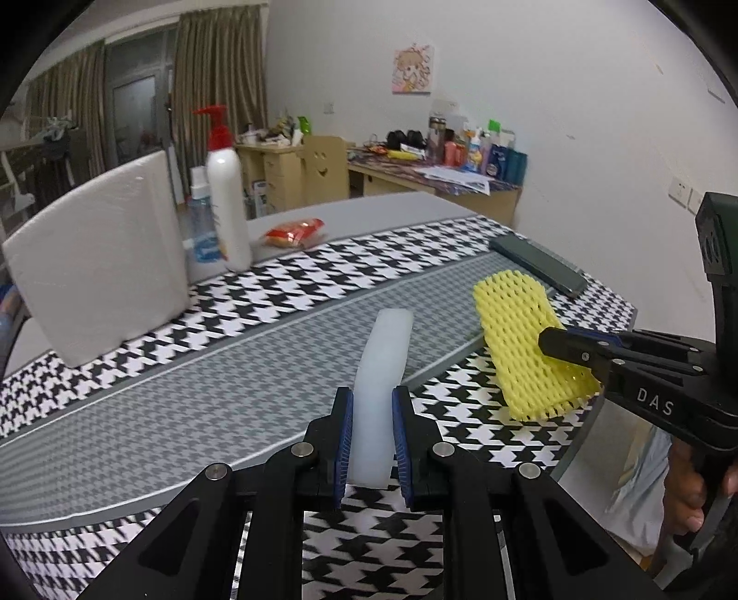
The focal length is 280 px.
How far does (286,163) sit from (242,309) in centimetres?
160.6

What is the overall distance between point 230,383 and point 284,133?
2.76 m

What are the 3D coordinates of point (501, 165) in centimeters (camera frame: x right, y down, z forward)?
(52.9, -63.5, 94.0)

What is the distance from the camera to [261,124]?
272.7 centimetres

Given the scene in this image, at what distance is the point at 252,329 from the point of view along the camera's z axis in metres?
0.24

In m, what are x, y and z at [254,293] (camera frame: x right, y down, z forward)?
(-0.122, -0.029, 0.279)

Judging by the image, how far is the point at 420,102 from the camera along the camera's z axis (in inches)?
45.32

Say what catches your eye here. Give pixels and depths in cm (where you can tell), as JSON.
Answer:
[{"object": "white foam strip", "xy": [385, 369], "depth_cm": 13.0}, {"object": "houndstooth table mat", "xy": [276, 286], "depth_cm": 28.9}, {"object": "white pump bottle", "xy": [226, 203], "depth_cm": 25.3}, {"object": "white foam block", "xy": [96, 258]}]

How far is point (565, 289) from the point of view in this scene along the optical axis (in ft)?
1.02

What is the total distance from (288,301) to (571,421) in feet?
0.92

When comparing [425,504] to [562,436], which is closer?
[425,504]

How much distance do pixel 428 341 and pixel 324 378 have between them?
3.70 inches

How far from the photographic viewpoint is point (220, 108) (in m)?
0.20

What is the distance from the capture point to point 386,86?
1.26 meters

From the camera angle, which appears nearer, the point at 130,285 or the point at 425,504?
the point at 425,504

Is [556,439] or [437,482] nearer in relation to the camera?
[437,482]

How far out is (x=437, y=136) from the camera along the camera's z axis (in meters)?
1.02

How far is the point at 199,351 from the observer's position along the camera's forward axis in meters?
0.21
